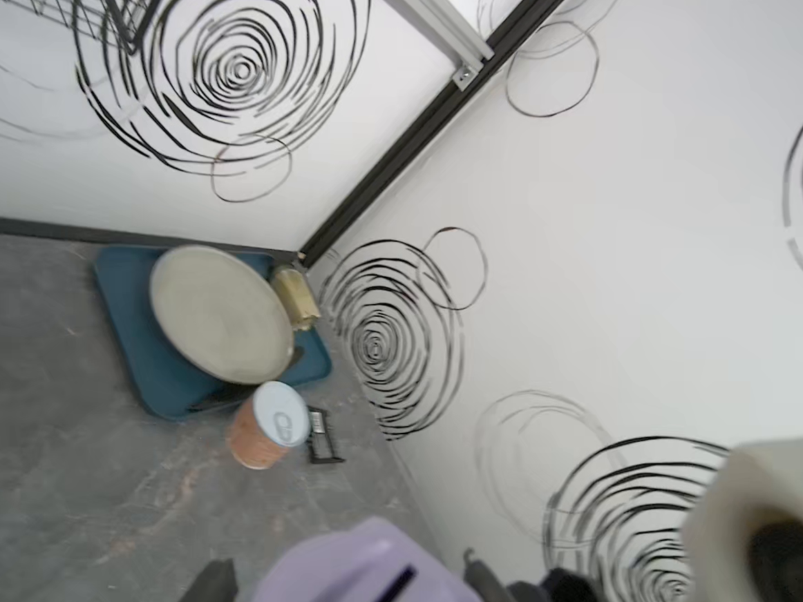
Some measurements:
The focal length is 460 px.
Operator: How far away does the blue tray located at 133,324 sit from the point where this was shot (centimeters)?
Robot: roughly 52.3 centimeters
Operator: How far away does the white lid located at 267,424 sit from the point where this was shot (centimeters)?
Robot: roughly 50.5 centimeters
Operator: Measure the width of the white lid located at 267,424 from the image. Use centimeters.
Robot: roughly 7.9 centimeters
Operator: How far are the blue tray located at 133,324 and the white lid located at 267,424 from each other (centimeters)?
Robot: roughly 18.6 centimeters
